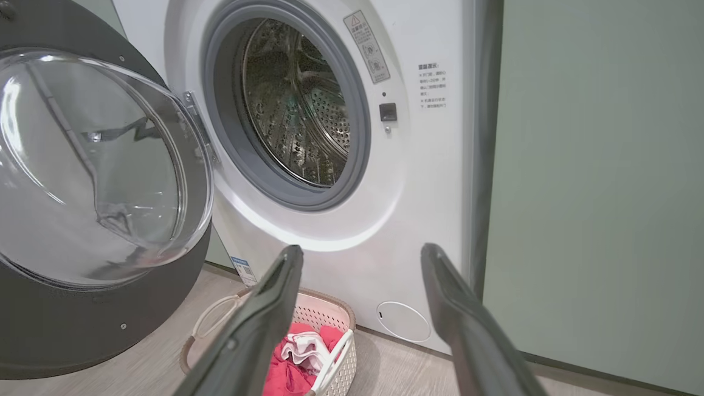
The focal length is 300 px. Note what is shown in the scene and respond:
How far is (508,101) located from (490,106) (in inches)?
0.80

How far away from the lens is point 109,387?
66.4 cm

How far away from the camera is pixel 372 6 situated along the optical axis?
1.145 feet

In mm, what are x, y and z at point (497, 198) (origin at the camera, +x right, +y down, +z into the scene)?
(191, 0, 386)

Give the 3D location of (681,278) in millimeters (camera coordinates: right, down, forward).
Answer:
(392, 93, 316)

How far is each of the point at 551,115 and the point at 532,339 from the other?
35.9cm

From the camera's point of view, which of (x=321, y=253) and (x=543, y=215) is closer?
(x=543, y=215)

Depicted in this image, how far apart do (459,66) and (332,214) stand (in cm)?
32.4

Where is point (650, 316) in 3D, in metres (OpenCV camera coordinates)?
(0.393, 0.154, 0.351)

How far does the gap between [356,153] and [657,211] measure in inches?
14.71

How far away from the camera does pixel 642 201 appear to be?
0.307 metres

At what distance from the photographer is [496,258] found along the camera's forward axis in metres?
0.423

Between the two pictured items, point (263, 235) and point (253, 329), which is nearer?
point (253, 329)

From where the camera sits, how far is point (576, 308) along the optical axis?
39.6cm

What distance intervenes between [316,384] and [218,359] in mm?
429

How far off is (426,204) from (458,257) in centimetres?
9.8

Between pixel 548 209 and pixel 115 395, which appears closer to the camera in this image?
pixel 548 209

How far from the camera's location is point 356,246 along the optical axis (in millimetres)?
536

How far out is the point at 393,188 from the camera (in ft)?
1.497

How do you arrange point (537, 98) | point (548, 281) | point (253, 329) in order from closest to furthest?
point (253, 329)
point (537, 98)
point (548, 281)

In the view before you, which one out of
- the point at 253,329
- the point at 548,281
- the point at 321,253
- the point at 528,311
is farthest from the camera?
the point at 321,253

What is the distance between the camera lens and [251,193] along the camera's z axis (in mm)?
653

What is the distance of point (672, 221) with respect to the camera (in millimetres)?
300
